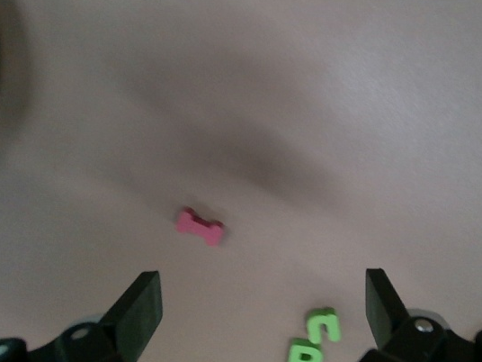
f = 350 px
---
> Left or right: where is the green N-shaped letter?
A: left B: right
B: right
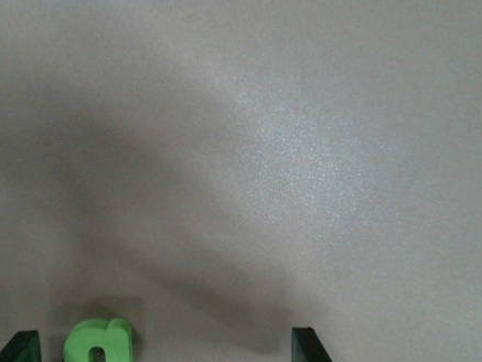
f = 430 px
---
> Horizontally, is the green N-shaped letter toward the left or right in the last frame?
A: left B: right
A: left
